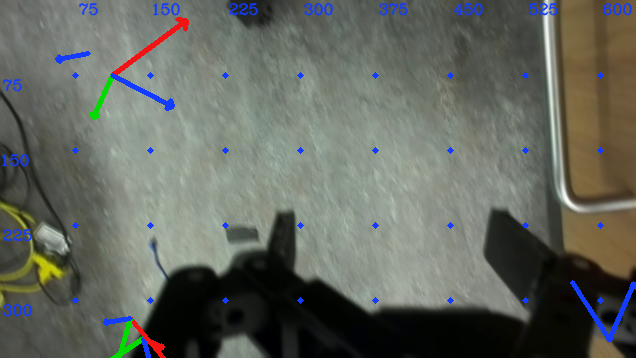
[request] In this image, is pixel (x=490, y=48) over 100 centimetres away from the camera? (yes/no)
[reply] no
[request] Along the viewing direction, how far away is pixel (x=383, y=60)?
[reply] 88.3 centimetres
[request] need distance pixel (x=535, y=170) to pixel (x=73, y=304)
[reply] 150.5 centimetres
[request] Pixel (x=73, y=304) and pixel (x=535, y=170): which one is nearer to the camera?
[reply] pixel (x=535, y=170)
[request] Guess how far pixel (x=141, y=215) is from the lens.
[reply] 112.6 centimetres
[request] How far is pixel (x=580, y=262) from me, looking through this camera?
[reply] 11.4 centimetres
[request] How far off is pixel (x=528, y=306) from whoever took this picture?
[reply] 13.0 centimetres
